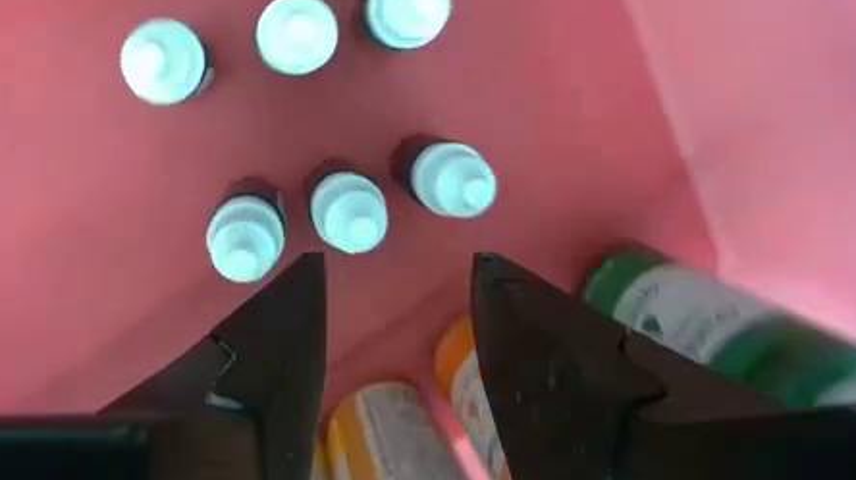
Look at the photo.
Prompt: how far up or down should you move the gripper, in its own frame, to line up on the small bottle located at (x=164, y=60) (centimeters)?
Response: You'd move 3.4cm up.

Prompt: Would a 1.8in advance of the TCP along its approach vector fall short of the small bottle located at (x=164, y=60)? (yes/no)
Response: No

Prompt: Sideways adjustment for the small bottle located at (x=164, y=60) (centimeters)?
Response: Roughly 4.8cm to the left.

